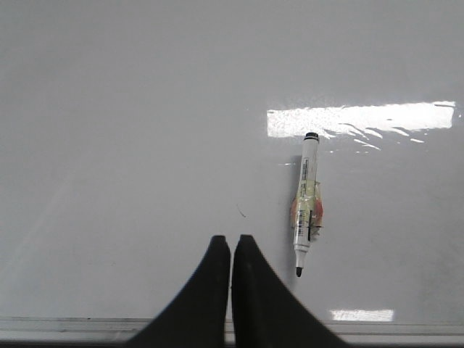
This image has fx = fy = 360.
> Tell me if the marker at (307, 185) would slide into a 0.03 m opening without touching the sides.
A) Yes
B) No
A) Yes
